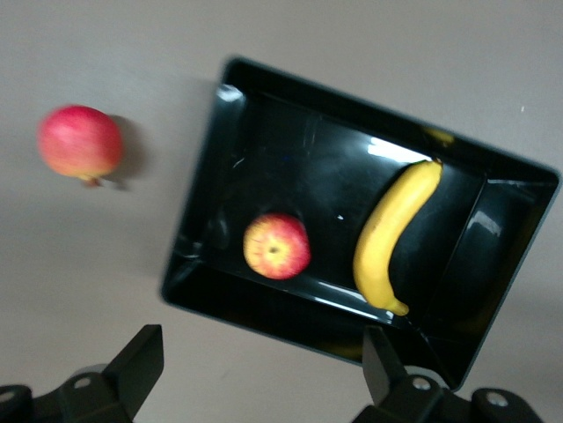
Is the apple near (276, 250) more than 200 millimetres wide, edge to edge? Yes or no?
No.
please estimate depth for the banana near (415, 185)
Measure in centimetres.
36.6 centimetres.
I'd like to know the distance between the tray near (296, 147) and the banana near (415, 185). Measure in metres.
0.140 metres.
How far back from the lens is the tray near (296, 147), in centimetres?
40.1 centimetres.
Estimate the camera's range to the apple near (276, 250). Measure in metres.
0.353 metres.
